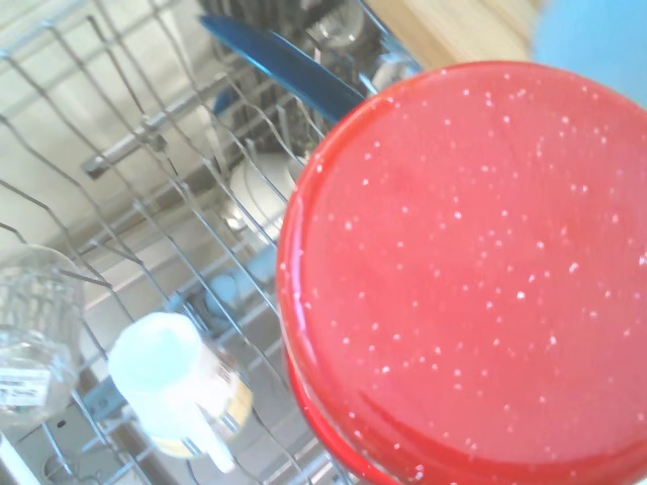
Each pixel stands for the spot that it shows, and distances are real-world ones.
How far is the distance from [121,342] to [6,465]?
0.331 meters

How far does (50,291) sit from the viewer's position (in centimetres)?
42.1

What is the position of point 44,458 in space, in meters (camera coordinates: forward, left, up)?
(0.620, 0.291, -0.215)

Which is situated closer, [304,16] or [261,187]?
[304,16]

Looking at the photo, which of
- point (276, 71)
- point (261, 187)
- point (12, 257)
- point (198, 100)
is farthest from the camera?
point (261, 187)

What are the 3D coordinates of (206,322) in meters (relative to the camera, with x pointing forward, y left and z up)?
(0.494, 0.102, -0.063)

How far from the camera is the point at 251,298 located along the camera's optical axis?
1.621ft

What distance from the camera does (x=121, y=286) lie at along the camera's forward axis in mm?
795

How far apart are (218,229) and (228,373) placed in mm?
465

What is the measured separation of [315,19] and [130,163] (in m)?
0.237

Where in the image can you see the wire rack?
[121,182]

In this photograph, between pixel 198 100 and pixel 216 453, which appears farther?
pixel 198 100

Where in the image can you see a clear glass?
(35,338)

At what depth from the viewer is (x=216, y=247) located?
0.870m

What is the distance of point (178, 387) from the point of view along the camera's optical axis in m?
0.377

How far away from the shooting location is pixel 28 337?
14.83 inches

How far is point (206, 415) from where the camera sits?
399 mm

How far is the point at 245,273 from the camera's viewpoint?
19.47 inches

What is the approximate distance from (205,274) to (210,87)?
7.37 inches

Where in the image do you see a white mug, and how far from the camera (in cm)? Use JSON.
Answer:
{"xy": [167, 388], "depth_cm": 37.5}
